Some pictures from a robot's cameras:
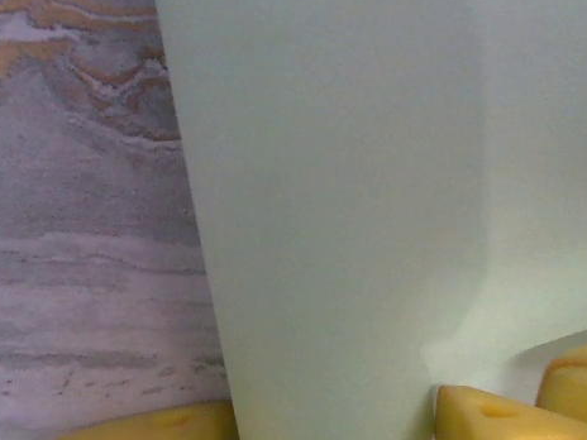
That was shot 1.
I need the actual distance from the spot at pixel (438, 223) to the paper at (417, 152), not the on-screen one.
1.3 cm

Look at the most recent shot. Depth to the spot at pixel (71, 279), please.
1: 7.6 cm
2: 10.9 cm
1: 7.6 cm

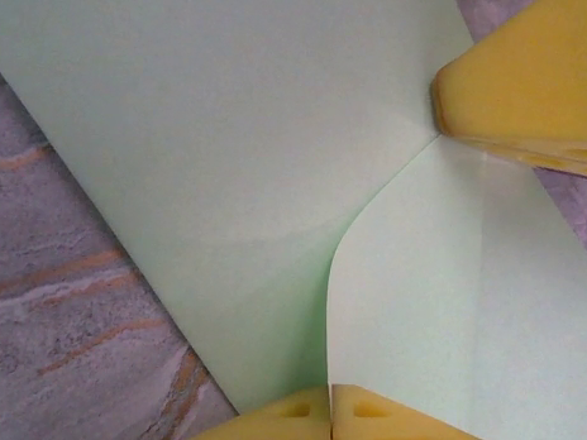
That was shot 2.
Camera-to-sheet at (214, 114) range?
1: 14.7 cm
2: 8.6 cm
2: 8.6 cm

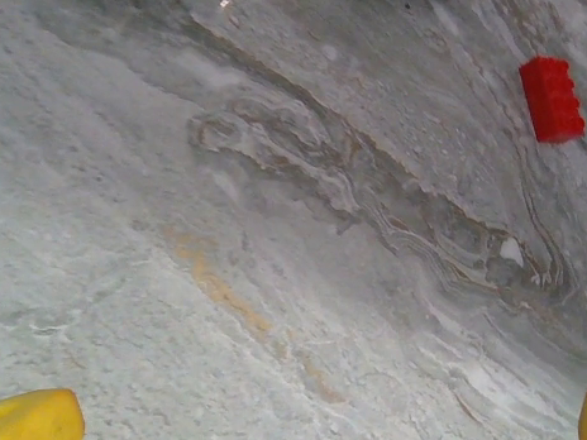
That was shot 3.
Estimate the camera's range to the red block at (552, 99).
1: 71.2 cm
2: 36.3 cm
2: 36.3 cm

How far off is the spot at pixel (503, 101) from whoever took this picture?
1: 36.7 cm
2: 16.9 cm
1: 36.7 cm

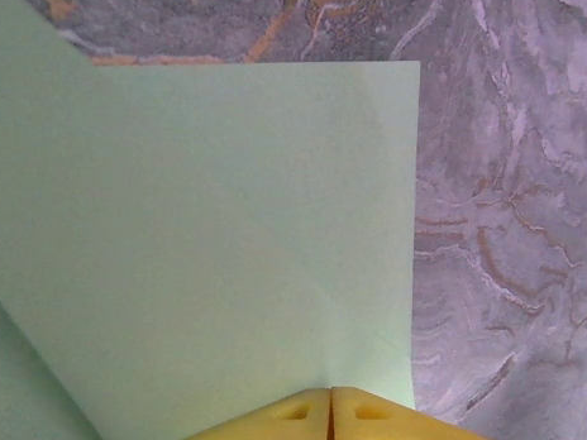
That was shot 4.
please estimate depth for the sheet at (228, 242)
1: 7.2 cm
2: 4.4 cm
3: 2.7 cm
1: 7.2 cm

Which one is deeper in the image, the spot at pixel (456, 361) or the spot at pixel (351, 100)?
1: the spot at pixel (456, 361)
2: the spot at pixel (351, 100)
1: the spot at pixel (456, 361)

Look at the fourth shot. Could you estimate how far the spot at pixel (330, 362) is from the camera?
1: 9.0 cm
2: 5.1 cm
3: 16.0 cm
1: 9.0 cm

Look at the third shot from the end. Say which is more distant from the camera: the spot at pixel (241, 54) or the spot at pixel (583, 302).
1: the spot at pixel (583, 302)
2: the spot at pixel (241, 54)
1: the spot at pixel (583, 302)

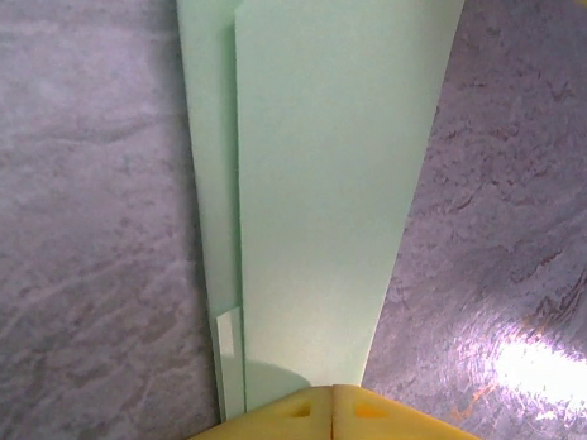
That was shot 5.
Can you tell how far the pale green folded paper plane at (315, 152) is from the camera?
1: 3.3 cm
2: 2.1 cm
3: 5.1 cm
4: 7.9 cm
4: 7.9 cm

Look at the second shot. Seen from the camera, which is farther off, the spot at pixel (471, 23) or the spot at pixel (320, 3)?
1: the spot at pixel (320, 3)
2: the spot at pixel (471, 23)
2: the spot at pixel (471, 23)

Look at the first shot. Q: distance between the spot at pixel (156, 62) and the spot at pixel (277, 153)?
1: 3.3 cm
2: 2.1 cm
2: 2.1 cm

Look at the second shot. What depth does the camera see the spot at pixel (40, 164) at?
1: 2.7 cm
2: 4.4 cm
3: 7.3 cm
3: 7.3 cm

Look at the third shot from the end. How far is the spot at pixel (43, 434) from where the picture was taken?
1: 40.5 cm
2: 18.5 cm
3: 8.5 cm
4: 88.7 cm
3: 8.5 cm

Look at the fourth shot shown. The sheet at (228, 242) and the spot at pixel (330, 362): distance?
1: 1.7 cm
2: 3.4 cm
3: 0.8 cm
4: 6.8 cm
2: 3.4 cm

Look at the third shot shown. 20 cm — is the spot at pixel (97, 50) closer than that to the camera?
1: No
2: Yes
1: No

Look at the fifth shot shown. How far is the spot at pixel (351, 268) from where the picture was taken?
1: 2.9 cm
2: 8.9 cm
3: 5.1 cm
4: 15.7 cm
2: 8.9 cm

